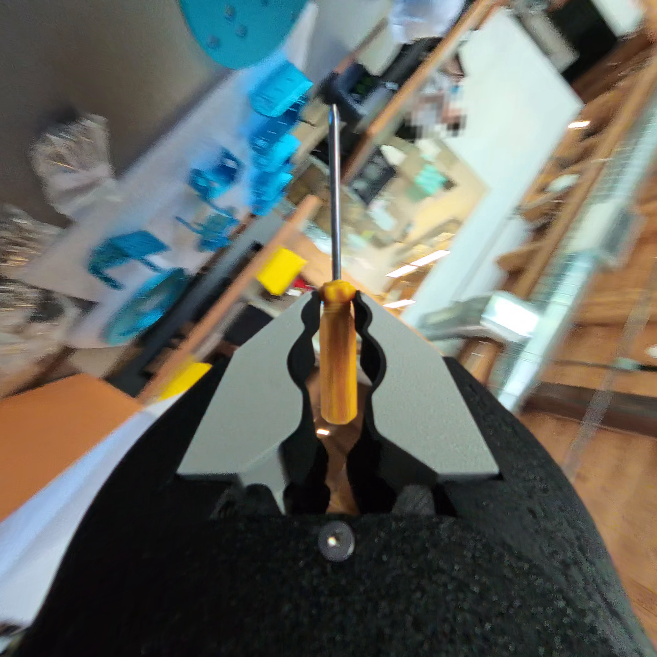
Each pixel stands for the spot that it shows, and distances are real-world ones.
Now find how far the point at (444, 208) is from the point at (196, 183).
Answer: 524.0 cm
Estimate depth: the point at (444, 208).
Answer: 480.1 cm
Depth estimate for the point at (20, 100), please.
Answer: 13.7 cm
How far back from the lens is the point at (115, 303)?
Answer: 31.2 cm
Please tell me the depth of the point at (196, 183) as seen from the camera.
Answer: 28.3 cm
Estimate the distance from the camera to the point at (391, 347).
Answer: 9.8 cm
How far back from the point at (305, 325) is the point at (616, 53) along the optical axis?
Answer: 450.4 cm
